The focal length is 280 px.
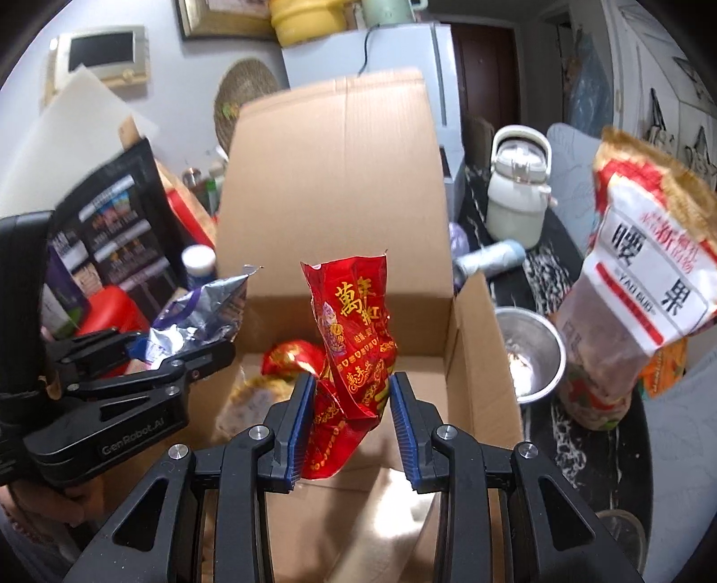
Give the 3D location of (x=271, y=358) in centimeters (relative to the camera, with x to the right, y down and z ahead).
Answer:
(-7.9, 5.0, 25.6)

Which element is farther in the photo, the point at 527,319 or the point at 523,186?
the point at 523,186

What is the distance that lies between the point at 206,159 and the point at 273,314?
0.52 meters

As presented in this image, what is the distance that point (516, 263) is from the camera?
340mm

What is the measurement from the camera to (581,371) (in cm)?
16.2

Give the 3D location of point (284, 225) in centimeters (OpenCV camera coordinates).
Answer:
(-6.3, -7.4, 24.2)

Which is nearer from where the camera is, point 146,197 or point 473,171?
point 146,197

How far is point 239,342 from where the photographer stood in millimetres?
295

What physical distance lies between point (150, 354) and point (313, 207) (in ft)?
0.59

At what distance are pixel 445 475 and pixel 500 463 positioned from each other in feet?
0.06

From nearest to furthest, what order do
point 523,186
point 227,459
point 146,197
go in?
point 227,459
point 146,197
point 523,186

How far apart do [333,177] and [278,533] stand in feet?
1.04

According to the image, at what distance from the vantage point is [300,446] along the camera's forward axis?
8.3cm

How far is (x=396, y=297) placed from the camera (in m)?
0.22

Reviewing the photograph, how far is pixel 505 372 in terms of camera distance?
12.3 cm

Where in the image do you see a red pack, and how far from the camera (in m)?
(354,341), 0.116 m

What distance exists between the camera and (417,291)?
21.8 cm

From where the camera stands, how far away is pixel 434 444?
0.248 feet
